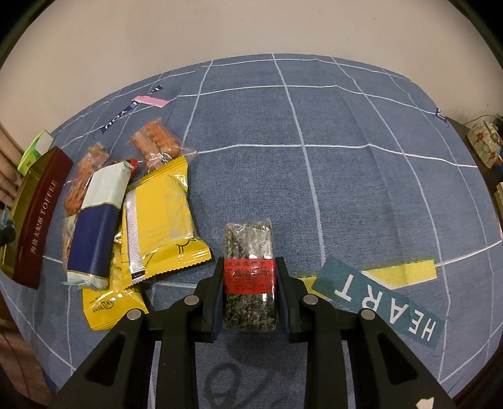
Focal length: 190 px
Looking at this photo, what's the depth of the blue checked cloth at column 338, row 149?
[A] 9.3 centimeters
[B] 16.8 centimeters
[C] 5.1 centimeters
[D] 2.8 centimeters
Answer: [B] 16.8 centimeters
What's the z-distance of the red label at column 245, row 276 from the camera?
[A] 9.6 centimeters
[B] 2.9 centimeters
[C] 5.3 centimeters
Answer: [A] 9.6 centimeters
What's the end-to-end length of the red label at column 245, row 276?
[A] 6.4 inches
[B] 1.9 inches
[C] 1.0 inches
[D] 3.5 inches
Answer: [C] 1.0 inches
